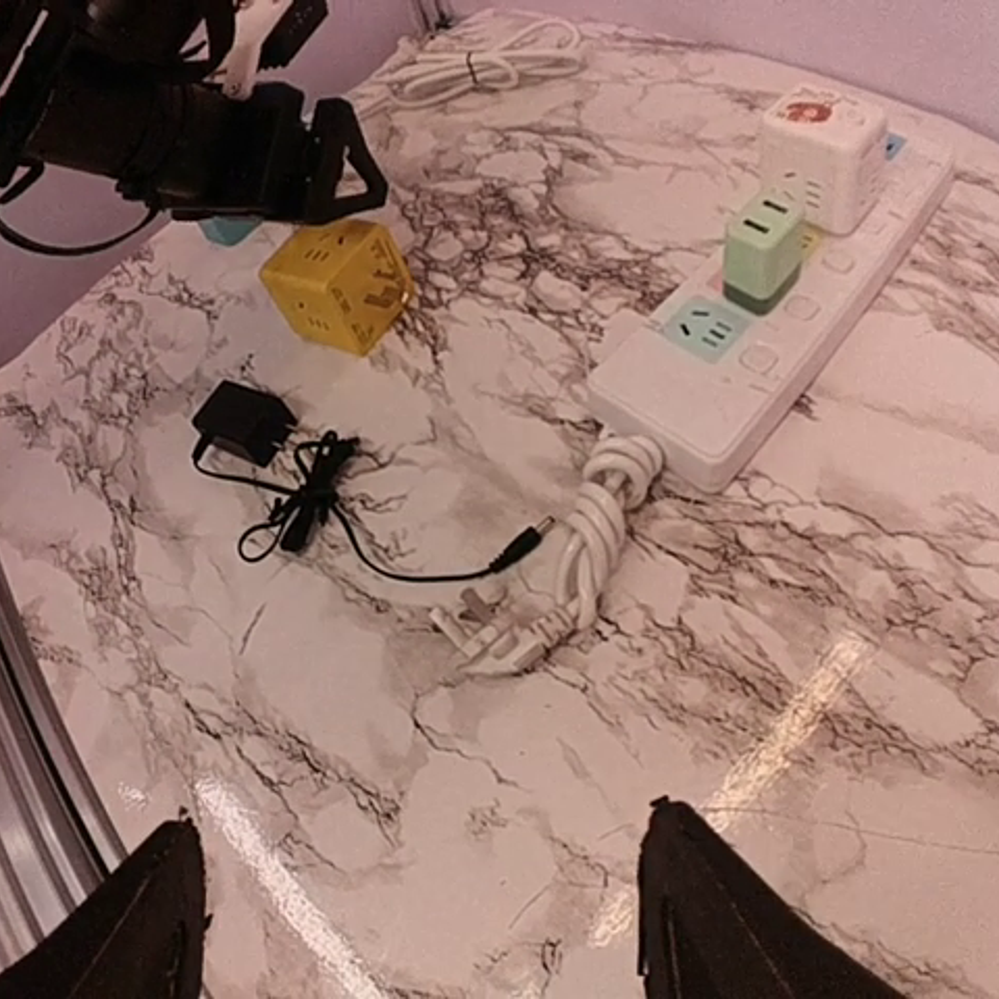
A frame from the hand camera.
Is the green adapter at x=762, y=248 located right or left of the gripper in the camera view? Right.
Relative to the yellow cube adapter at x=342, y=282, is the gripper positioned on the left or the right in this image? Right.
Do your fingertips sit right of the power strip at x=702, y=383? No.
